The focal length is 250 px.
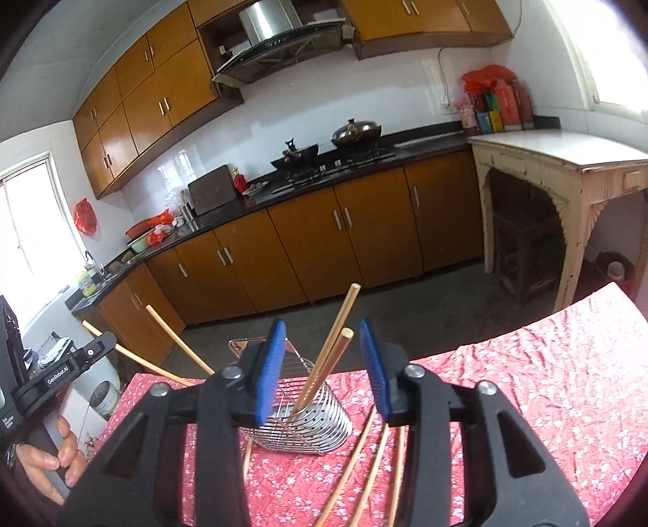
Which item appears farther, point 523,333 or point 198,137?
point 198,137

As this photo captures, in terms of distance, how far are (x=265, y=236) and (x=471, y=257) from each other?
4.099ft

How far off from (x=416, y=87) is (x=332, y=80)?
1.933 ft

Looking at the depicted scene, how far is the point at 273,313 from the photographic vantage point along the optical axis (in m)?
1.719

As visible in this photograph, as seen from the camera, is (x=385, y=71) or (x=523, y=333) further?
(x=385, y=71)

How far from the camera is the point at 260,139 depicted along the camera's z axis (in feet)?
5.328

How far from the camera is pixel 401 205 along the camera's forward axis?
1233 millimetres

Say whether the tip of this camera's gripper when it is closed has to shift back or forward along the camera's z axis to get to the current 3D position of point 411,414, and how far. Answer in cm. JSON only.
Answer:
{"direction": "back", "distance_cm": 6.6}

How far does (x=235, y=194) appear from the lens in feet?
5.809

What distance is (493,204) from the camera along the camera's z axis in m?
1.093

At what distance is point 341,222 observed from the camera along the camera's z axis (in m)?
1.311

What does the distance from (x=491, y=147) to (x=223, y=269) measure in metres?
1.625

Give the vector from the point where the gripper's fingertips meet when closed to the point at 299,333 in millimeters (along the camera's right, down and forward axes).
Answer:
(-139, 372, 1319)

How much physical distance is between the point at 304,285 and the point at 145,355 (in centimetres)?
127.0

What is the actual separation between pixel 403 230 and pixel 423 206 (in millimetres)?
173

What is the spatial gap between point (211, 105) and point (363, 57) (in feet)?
3.464

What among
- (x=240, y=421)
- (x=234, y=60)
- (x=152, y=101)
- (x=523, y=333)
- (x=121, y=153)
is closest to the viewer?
(x=240, y=421)

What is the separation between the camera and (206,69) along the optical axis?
3.457 ft

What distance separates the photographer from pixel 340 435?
25.9 cm

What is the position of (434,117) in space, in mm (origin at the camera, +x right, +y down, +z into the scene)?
(792, -1042, 1418)

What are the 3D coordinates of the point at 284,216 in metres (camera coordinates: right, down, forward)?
(-0.205, -0.260, 1.316)

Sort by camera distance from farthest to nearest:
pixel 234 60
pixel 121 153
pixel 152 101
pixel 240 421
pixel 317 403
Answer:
pixel 121 153, pixel 152 101, pixel 234 60, pixel 317 403, pixel 240 421

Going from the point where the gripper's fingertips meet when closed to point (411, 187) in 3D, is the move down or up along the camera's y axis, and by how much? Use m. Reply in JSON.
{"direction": "up", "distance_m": 0.432}

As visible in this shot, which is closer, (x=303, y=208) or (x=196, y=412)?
(x=196, y=412)

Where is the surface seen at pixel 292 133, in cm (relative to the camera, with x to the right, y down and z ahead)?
(-21.5, -93.2, 158.8)

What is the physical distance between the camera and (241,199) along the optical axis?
161.8 cm

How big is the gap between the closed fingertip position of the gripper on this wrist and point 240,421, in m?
0.073
